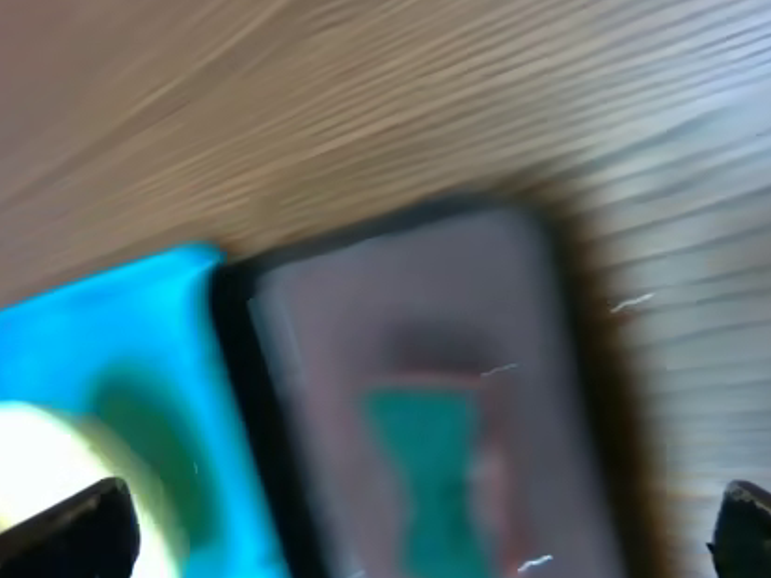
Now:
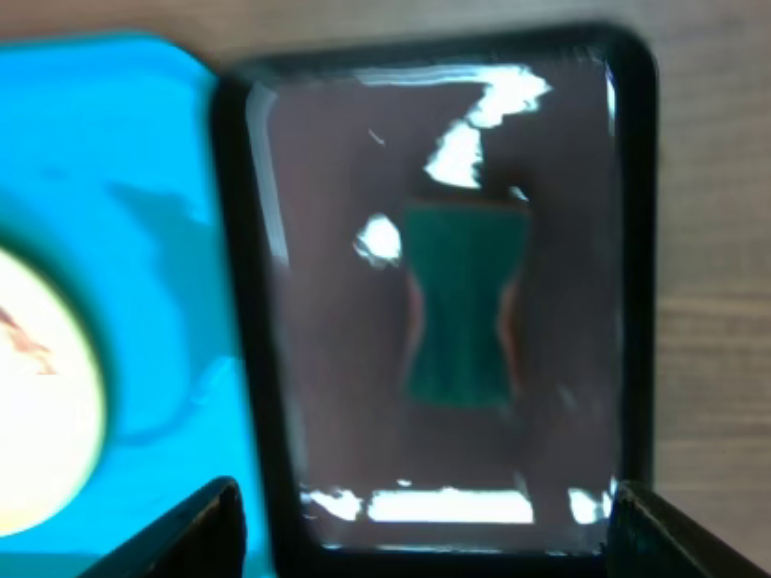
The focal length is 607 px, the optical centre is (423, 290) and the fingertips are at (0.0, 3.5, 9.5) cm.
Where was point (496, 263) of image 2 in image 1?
[452, 442]
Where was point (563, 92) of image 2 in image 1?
[474, 253]
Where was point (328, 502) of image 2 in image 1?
out of view
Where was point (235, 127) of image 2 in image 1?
[240, 317]
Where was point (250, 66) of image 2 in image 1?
[256, 257]
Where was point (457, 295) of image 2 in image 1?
[427, 477]
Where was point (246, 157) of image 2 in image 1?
[255, 341]
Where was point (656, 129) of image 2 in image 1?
[598, 279]
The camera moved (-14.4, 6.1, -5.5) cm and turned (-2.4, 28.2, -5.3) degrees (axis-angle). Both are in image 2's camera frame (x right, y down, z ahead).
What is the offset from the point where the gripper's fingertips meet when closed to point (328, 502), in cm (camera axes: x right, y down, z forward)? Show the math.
In image 1: out of view, so can't triangulate
Depth ≈ 33.7 cm
Right of the camera = (x - centre x) * depth / focal length = (328 - 423) * 33.7 / 607 = -5.3 cm
Down from the camera = (y - centre y) * depth / focal length = (502 - 290) * 33.7 / 607 = 11.8 cm
From the fingertips = (right, down, depth) - fingertips = (-5.3, 11.8, 33.7) - (0.0, 3.5, 9.5) = (-5.3, 8.3, 24.2) cm
Is that point where the fingertips would close? no
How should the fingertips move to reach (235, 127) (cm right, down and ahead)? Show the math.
In image 1: (240, 317)
Lens distortion: small
With the camera's turn undone = (240, 317) rotated by (2.4, -28.2, 5.3) degrees = (-184, 256)
Parallax in x = -184 - 235 = -419 px
Pixels from centre = -184 - 423 = -607 px
Depth = (focal length * move right - pixels from centre * move ahead) / parallax = (607 * (-14.4) - (-607) * (-5.5)) / (-419) = (-8740.8 - 3338.5) / (-419) = -12079.3 / (-419) = 28.8 cm
Right of the camera = (x - centre x) * depth / focal length = (235 - 423) * 28.8 / 607 = -8.9 cm
Down from the camera = (y - centre y) * depth / focal length = (127 - 290) * 28.8 / 607 = -7.7 cm
From the fingertips = (right, down, depth) - fingertips = (-8.9, -7.7, 28.8) - (0.0, 3.5, 9.5) = (-8.9, -11.2, 19.3) cm
Is that point where the fingertips would close? no
